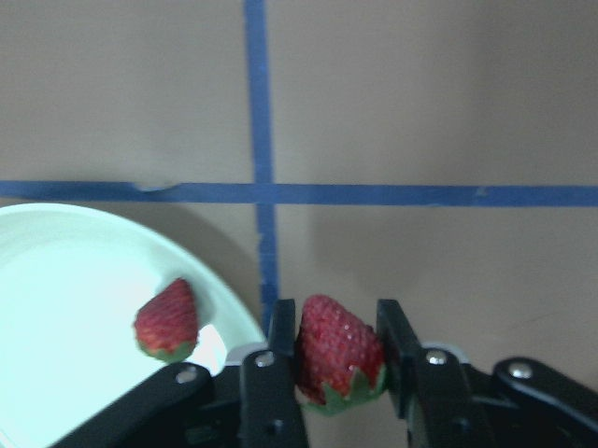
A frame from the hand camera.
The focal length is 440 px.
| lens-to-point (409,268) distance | 21 cm |
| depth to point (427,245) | 21 cm |
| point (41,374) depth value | 23 cm |
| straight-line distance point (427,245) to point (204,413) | 14 cm |
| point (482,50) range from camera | 19 cm |
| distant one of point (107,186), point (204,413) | point (107,186) |
